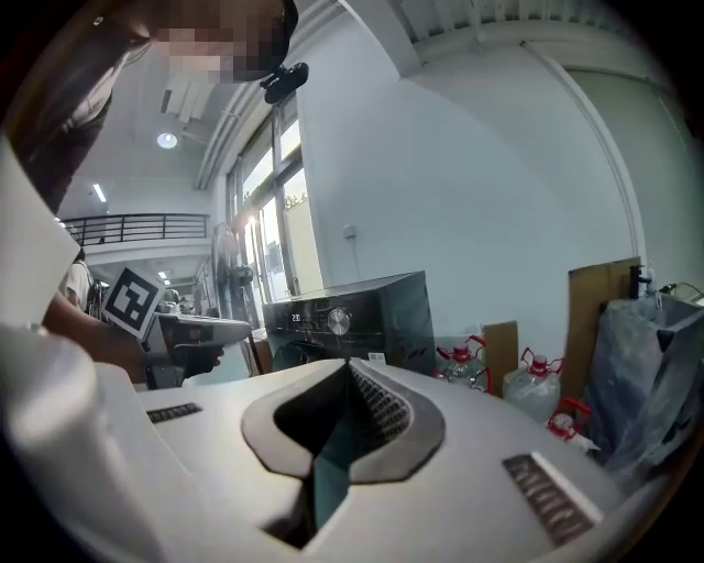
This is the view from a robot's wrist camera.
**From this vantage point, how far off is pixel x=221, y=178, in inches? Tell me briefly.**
The estimated depth of pixel x=221, y=178 from the camera is 132.4 inches.

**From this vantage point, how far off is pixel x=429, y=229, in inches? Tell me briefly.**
The estimated depth of pixel x=429, y=229 from the camera is 36.6 inches.

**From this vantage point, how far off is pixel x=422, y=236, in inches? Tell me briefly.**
The estimated depth of pixel x=422, y=236 from the camera is 37.8 inches.

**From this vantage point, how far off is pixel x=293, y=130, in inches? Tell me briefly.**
The estimated depth of pixel x=293, y=130 from the camera is 78.3 inches.

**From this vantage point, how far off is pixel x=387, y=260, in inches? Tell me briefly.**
The estimated depth of pixel x=387, y=260 from the camera is 43.7 inches.

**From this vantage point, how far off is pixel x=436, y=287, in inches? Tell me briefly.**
The estimated depth of pixel x=436, y=287 from the camera is 37.5 inches.

